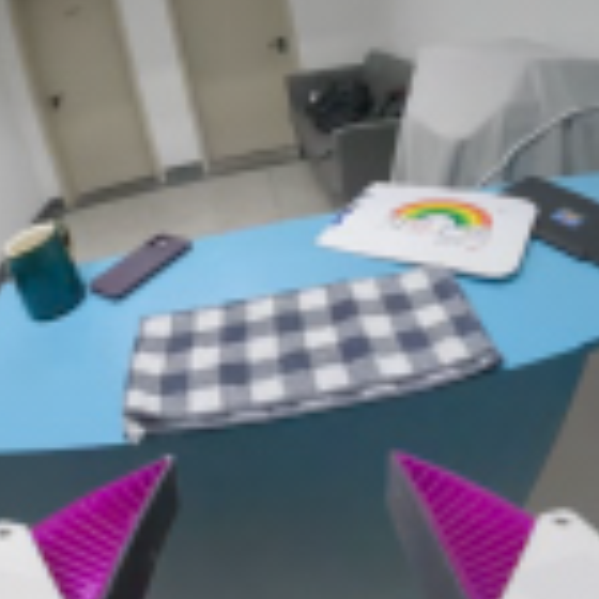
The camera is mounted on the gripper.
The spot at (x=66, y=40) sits 9.7 feet from the camera.
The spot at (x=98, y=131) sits 11.3 feet from the camera.
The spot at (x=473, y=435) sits 1.7 feet from the camera.
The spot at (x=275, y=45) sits 11.0 feet from the camera.
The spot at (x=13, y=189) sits 9.9 feet from the camera.
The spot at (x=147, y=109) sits 11.0 feet from the camera.
